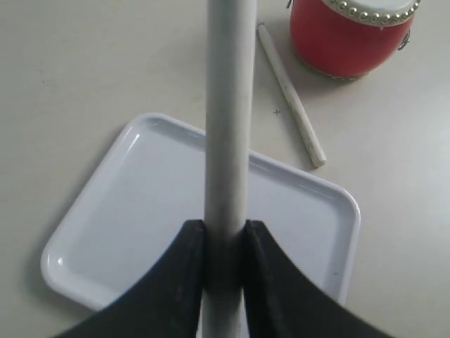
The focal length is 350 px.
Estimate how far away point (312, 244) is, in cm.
34.0
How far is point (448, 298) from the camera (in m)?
0.331
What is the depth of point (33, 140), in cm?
36.1
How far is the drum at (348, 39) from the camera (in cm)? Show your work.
Physical size ≈ 13.3 cm
Edges: (292, 39), (408, 39)
Size in pixels = 408 - 292 = 116 px
Distance = focal length · physical size / size in pixels = 350 · 13.3 / 116 = 40.1 cm
